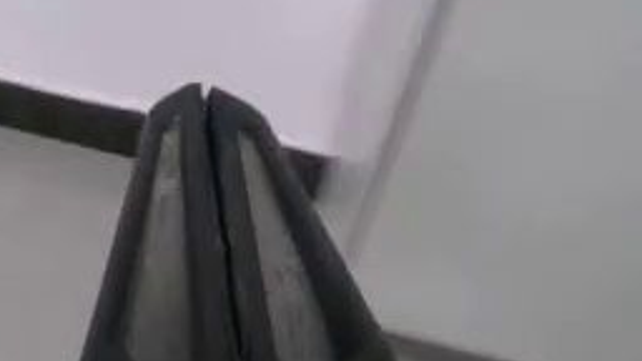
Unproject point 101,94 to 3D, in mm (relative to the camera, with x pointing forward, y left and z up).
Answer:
(876, 242, 96)

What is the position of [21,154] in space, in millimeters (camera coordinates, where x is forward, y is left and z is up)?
(865, 332, 29)

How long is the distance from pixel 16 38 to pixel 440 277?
49.8 cm

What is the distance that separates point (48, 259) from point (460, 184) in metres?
0.427

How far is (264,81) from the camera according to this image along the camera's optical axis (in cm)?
84.8

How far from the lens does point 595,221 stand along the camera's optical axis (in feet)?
1.970

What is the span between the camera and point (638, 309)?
0.668 meters

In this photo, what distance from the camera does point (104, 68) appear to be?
0.851 m

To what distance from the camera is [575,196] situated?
584mm

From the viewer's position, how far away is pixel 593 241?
616 mm

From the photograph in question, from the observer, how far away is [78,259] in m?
0.803

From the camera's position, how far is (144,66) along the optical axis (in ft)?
2.775

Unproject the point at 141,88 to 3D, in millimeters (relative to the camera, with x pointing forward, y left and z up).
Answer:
(863, 194, 99)

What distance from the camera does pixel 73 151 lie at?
34.55 inches
